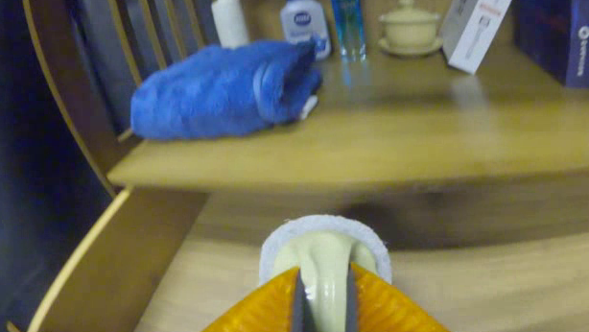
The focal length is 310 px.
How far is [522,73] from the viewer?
0.273m

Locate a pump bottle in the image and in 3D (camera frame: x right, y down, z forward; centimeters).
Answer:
(227, 7), at (-9.6, -24.1, 36.6)

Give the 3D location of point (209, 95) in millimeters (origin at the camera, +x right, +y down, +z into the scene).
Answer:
(-70, -64, 243)

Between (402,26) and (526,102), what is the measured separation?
0.607 ft

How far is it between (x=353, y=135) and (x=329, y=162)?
0.039 metres

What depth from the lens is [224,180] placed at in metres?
0.222

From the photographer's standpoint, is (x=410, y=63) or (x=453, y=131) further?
(x=410, y=63)

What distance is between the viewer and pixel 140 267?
0.269 m

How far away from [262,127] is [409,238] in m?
0.176

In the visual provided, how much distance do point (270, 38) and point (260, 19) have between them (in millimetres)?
42

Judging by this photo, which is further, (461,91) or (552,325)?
(461,91)

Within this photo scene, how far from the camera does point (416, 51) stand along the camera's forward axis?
34.2 cm

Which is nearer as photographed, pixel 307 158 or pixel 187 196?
pixel 307 158

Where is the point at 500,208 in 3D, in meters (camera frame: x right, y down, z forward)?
(0.205, 0.053, 0.266)

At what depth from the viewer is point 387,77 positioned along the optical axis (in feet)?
1.063

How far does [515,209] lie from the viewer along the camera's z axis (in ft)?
0.848

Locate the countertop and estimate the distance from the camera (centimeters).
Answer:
(398, 145), 21.2 centimeters

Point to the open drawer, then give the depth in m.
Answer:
(473, 293), 0.206 m

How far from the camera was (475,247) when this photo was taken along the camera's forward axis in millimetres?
242

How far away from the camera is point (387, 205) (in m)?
0.312
